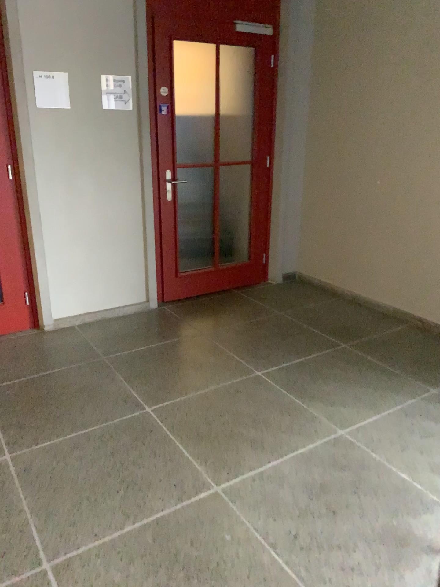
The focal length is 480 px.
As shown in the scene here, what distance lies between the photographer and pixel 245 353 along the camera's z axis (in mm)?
3168

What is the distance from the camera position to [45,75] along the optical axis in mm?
3025

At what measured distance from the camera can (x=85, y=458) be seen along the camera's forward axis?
2158mm

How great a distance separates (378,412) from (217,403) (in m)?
0.84

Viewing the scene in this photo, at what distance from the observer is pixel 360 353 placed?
3172 millimetres

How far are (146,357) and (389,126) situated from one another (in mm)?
2388

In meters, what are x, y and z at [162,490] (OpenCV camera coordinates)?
(-0.23, 0.83, 1.98)

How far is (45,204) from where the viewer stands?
10.6 ft

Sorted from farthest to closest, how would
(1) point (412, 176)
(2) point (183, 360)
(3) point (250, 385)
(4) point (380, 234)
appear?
(4) point (380, 234)
(1) point (412, 176)
(2) point (183, 360)
(3) point (250, 385)

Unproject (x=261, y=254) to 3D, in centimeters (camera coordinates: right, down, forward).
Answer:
(39, -30, 443)

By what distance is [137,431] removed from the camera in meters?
2.35

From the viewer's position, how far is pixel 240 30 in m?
3.71

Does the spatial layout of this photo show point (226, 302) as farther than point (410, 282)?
Yes

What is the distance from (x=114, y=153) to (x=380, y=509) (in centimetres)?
274

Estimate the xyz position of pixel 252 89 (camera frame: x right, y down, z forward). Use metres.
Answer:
(0.28, -1.64, 4.01)

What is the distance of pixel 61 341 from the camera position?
3.30 metres

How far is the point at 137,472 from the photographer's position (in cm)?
208

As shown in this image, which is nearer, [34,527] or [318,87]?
[34,527]

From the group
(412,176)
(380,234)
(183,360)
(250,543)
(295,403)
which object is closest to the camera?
(250,543)

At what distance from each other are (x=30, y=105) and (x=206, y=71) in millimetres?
1864

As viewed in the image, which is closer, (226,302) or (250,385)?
(250,385)

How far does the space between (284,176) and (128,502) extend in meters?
3.23

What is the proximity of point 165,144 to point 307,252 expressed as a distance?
1.68m
